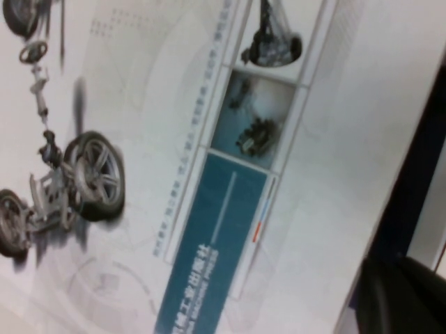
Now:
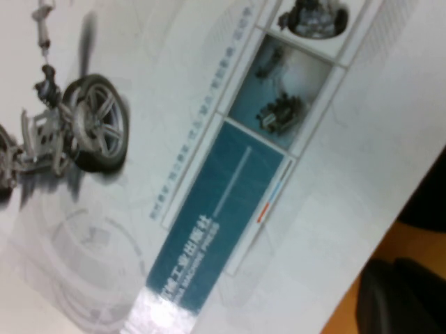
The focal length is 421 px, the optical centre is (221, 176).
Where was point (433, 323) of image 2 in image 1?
on the gripper
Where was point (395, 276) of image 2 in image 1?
on the gripper
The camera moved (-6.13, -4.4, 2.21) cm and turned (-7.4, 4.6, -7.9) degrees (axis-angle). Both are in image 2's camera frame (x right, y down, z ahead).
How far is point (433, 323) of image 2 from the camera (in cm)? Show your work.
Match in image 1: it moves with the camera, so can't triangulate
Depth by eye ≈ 8.3 cm
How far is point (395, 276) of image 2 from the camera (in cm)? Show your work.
Match in image 1: it moves with the camera, so can't triangulate
Depth by eye ≈ 10.2 cm
